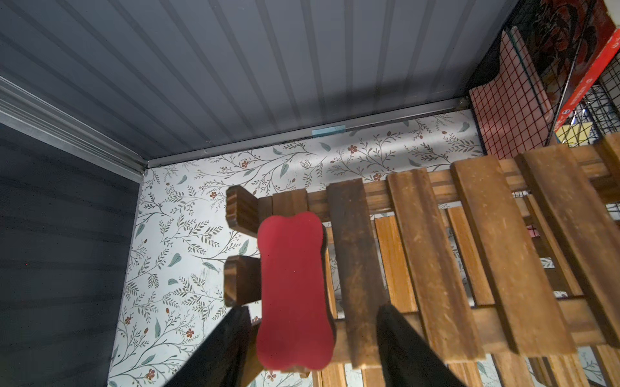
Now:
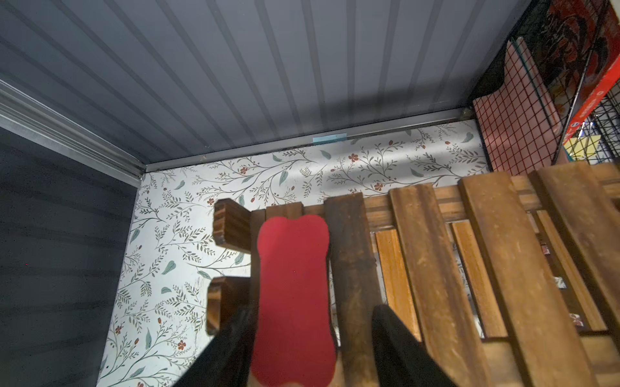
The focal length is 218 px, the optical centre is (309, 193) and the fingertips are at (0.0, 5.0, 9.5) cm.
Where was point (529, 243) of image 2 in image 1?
[514, 219]
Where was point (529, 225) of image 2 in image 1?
[514, 203]
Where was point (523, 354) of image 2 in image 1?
[507, 316]
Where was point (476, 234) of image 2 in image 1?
[467, 214]
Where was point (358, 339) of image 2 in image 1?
[361, 309]
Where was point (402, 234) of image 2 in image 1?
[399, 215]
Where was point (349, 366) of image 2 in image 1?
[352, 333]
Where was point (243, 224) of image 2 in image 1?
[252, 210]
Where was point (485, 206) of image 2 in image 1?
[475, 187]
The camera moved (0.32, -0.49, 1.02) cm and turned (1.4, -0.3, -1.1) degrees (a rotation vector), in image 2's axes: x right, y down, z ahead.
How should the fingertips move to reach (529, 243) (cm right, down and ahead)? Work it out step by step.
Match in image 1: (514, 219)
Lens distortion: small
Without the rotation = (514, 219) rotated by (-1.4, 0.3, 1.1) degrees = (516, 229)
Parallax in y = 229 − 243 = -14 px
Pixels from centre = 229 − 193 = 36 px
Depth = (focal length × move down − pixels from centre × move ahead) ÷ parallax = (218 × (-0.49) − 36 × 1.02) ÷ (-14) = (-106.82 − 36.72) ÷ (-14) = -143.54 ÷ (-14) = 10.3 cm
Right of the camera ≈ 10.5 cm
Down from the camera ≈ 2.2 cm
Offset = (right, down, depth) − fingertips = (10.5, 2.2, 10.3) − (0.0, 5.0, 9.5) = (10.5, -2.8, 0.8) cm
Between the fingers? no
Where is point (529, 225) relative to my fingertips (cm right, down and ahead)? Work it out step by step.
Match in image 1: (514, 203)
Lens distortion: small
Without the rotation = (514, 203) rotated by (-1.4, 0.3, 1.1) degrees = (516, 212)
Parallax in x = 516 − 529 = -13 px
Pixels from centre = 516 − 309 = 207 px
Depth = (focal length × move right − pixels from centre × move ahead) ÷ parallax = (218 × 0.32 − 207 × 1.02) ÷ (-13) = (69.76 − 211.14) ÷ (-13) = -141.38 ÷ (-13) = 10.9 cm
Right of the camera = (x − centre x) × depth ÷ focal length = (529 − 309) × 10.9 ÷ 218 = 11.0 cm
Down from the camera = (y − centre y) × depth ÷ focal length = (225 − 193) × 10.9 ÷ 218 = 1.6 cm
Offset = (right, down, depth) − fingertips = (11.0, 1.6, 10.9) − (0.0, 5.0, 9.5) = (11.0, -3.4, 1.4) cm
Between the fingers? no
